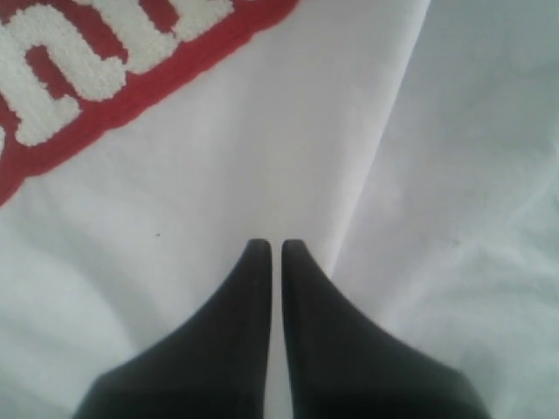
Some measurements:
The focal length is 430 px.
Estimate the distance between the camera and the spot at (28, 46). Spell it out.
sixteen centimetres
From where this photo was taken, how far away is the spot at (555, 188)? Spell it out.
twenty-one centimetres
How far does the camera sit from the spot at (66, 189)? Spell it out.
seventeen centimetres
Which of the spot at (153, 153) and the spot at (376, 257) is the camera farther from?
the spot at (376, 257)
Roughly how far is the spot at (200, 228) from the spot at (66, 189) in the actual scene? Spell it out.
five centimetres
